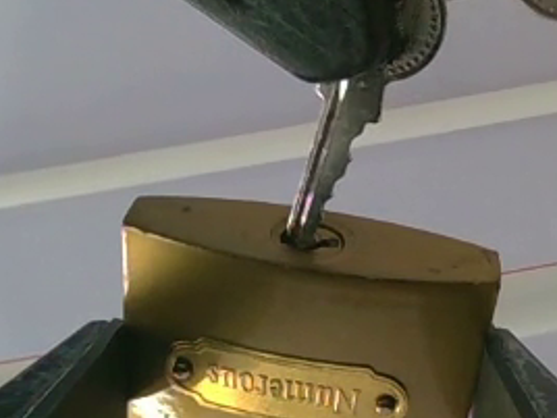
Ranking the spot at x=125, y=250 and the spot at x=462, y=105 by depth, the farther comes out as the spot at x=462, y=105.
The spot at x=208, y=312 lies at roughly 13 cm from the camera.
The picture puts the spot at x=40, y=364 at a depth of 12 cm.
